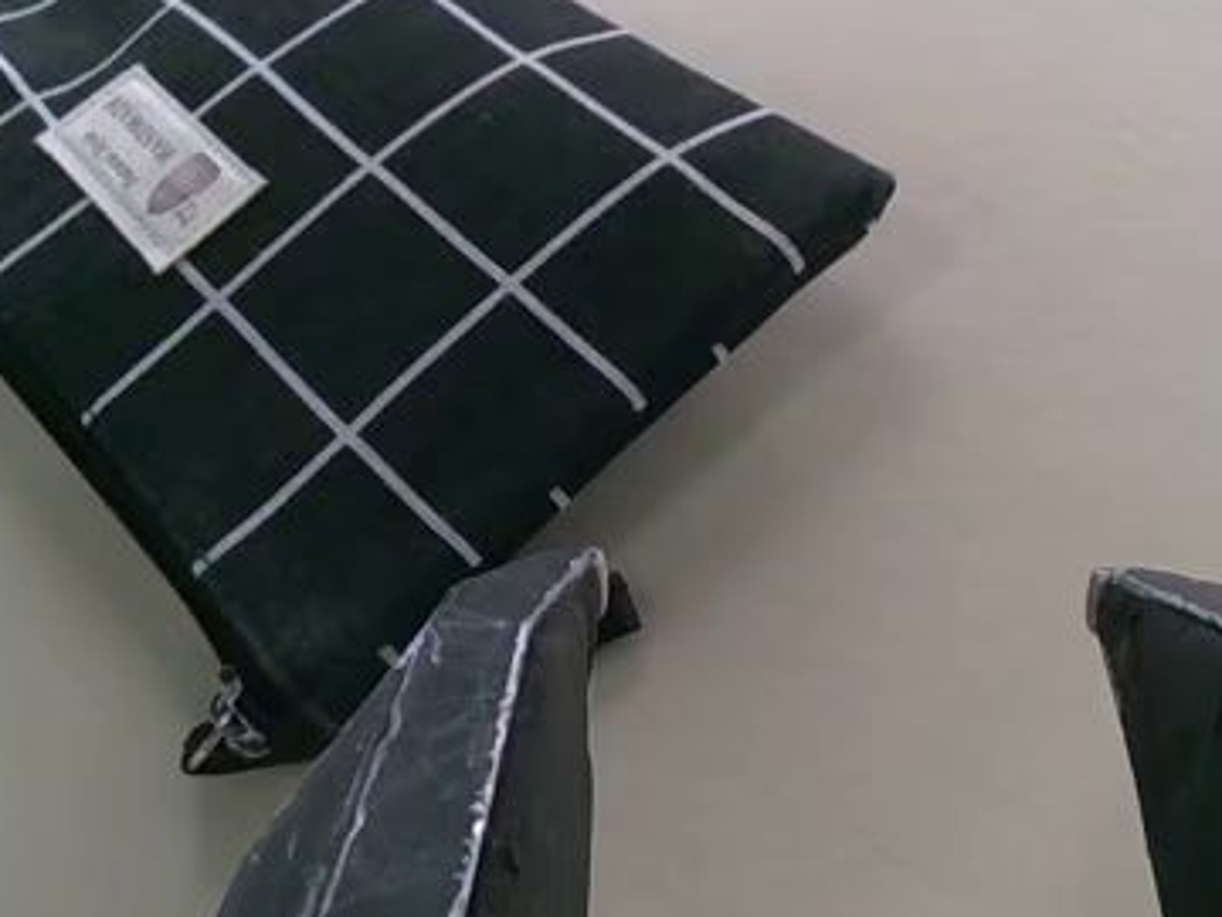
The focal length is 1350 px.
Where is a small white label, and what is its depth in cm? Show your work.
Pixel: (147, 164)
Endpoints: (98, 209), (196, 120)
Size in the image = √((196 − 98)² + (209 − 120)²) = 132 px
Actual size ≈ 2.5 cm
Distance from the camera = focal length × actual size ÷ size in the image = 1350 × 2.5 ÷ 132 = 25.6 cm
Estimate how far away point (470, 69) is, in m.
0.250
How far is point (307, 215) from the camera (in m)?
0.238
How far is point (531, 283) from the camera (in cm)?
22.2
